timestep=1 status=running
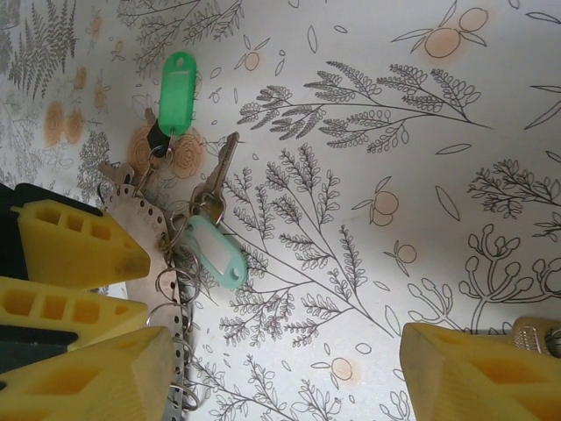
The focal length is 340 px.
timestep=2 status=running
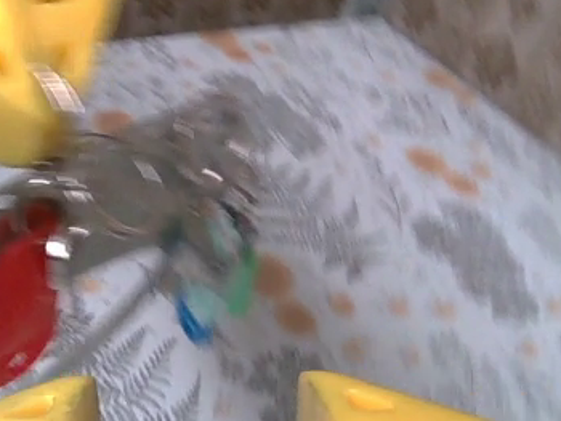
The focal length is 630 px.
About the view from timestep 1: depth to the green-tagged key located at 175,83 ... 7.7 inches
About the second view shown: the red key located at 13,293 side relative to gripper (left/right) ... Left
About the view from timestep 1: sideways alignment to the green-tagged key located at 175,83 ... Left by 2.4 inches
